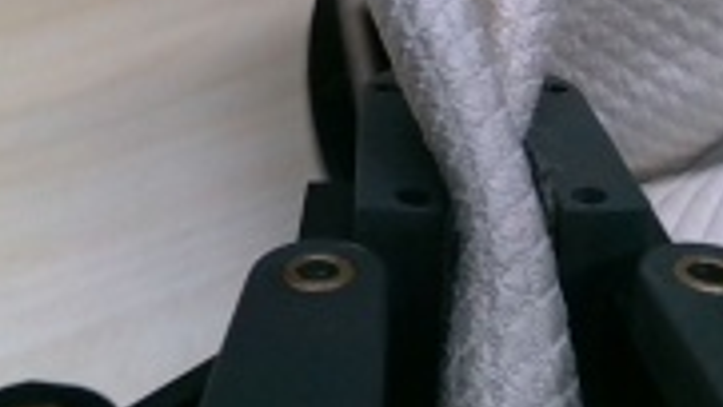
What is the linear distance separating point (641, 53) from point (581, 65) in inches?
0.42

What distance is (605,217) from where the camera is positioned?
3.18 inches

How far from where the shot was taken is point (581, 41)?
0.410 feet

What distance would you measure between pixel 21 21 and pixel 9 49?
1.2cm

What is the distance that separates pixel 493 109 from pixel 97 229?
7.76 inches

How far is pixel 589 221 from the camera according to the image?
81mm

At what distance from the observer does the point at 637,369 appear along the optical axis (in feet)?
0.253

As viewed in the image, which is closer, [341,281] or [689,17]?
[341,281]

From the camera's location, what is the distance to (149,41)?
29.3 cm

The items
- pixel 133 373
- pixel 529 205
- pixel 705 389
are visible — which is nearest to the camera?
pixel 705 389

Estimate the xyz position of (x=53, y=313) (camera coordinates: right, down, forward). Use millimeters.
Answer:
(-86, 30, 252)

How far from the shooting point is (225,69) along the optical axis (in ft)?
0.945

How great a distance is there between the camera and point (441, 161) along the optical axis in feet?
0.295

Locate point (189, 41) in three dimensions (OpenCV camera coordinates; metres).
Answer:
(-0.059, -0.055, 0.294)

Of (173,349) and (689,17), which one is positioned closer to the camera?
(689,17)

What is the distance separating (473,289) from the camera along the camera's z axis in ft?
0.274

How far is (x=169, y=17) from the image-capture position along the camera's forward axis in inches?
11.71

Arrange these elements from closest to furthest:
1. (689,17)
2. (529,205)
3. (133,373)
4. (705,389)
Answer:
1. (705,389)
2. (529,205)
3. (689,17)
4. (133,373)

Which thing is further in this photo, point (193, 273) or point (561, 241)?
point (193, 273)

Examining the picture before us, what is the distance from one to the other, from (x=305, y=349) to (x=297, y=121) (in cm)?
21.7

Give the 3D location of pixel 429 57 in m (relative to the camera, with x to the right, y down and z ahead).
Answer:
(0.007, -0.015, 0.090)

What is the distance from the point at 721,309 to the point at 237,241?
0.203 meters

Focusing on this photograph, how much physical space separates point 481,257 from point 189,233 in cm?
18.9
